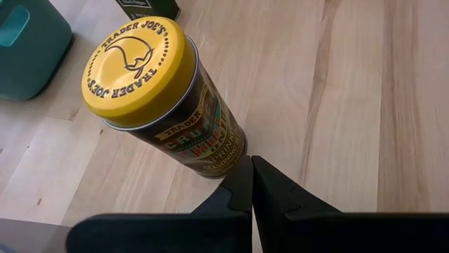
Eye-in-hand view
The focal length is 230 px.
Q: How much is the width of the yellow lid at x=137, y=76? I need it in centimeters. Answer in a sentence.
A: For the yellow lid at x=137, y=76, the width is 4.4 cm.
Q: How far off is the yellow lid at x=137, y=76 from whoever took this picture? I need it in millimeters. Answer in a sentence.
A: Along the camera's viewing axis, the yellow lid at x=137, y=76 is 82 mm out.
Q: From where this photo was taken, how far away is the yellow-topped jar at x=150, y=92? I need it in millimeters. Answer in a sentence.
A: The yellow-topped jar at x=150, y=92 appears at a camera distance of 78 mm.
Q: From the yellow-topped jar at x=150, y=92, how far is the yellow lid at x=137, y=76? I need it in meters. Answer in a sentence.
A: The yellow-topped jar at x=150, y=92 and the yellow lid at x=137, y=76 are 0.009 m apart.
